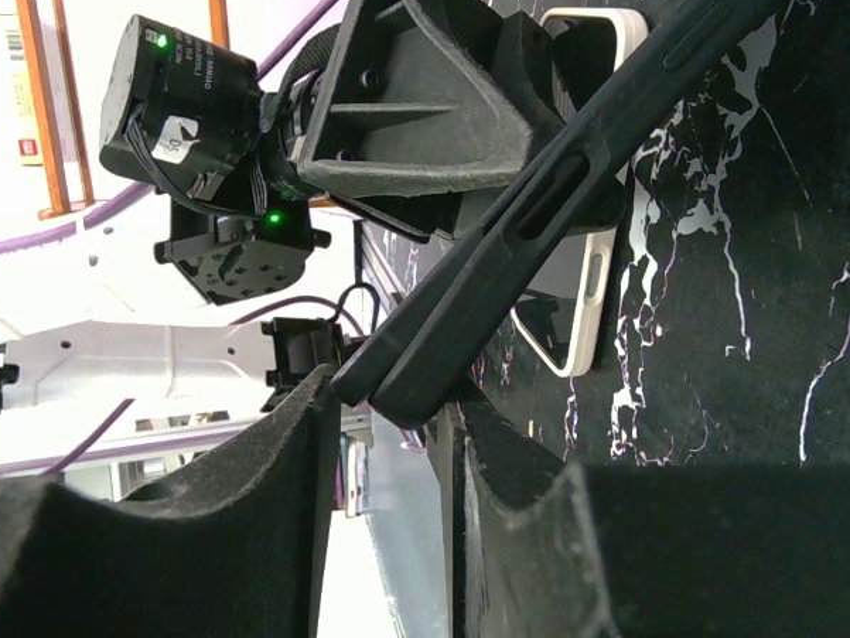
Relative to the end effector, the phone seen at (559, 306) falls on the right.
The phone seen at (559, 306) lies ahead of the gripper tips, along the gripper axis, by 9.4 cm.
